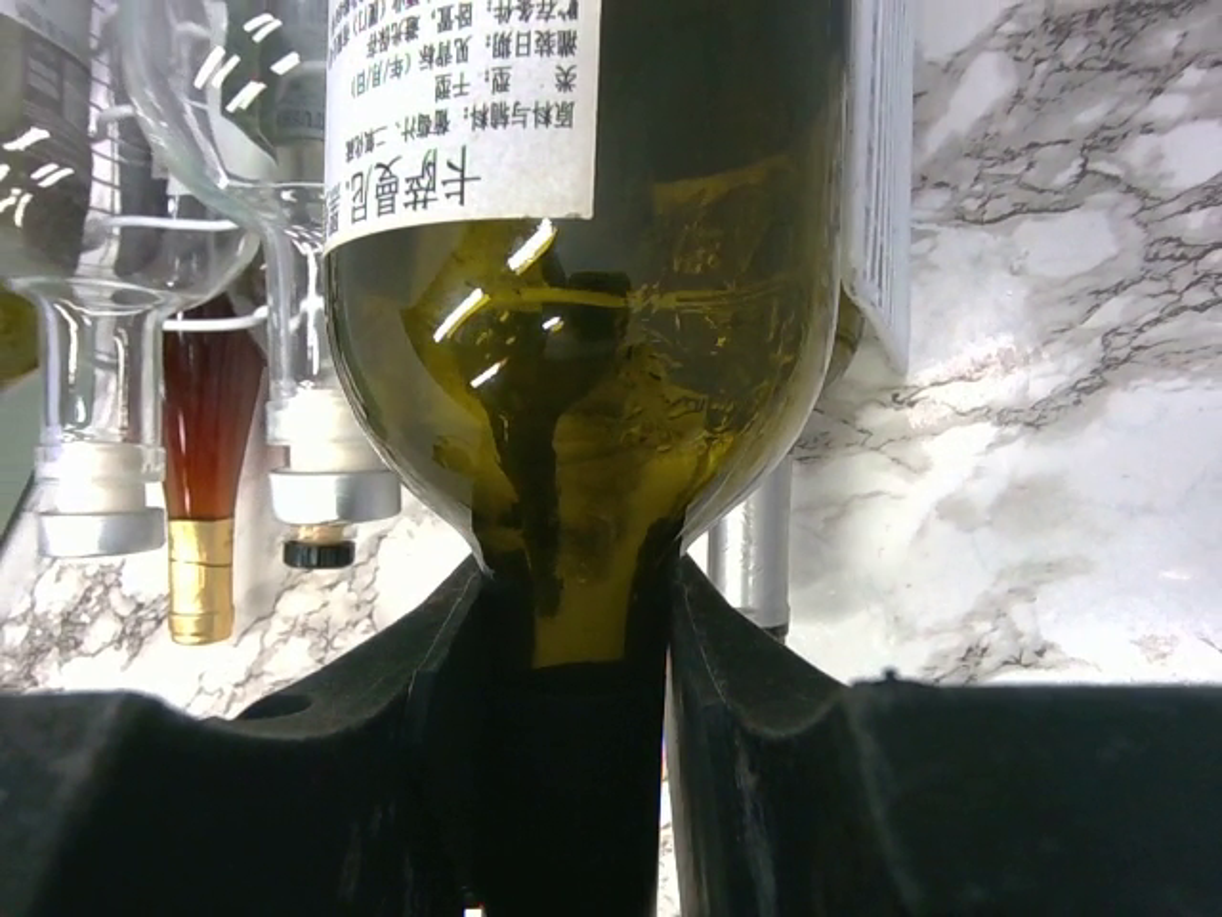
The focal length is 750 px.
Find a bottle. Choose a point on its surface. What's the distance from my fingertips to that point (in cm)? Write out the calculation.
Where the fingertips would meet: pixel (587, 562), depth ≈ 14.9 cm
Bottle: pixel (583, 276), depth ≈ 8.0 cm
Ahead = object depth - fingertip depth = 8.0 - 14.9 = -6.9 cm
Right of the fingertips ≈ 0.2 cm
Down from the fingertips ≈ -4.0 cm
Distance = √(ahead² + right² + down²) = √((-6.9)² + 0.2² + (-4.0)²) = 8.0 cm
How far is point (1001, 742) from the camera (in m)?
0.032
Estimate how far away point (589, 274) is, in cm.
8.0
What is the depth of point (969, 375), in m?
0.271
